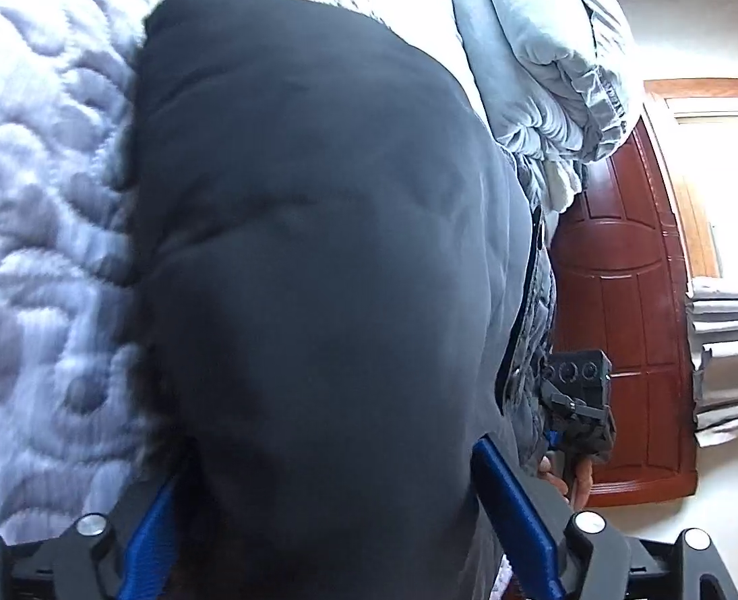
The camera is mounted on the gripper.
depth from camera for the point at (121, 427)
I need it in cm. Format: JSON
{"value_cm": 9.3}
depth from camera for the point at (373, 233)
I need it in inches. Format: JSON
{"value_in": 3.5}
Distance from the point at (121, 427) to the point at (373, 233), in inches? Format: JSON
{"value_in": 3.3}
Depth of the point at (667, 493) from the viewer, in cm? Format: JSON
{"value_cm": 105.7}
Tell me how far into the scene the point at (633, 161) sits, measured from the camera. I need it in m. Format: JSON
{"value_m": 1.356}
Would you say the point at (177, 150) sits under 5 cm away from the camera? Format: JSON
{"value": false}
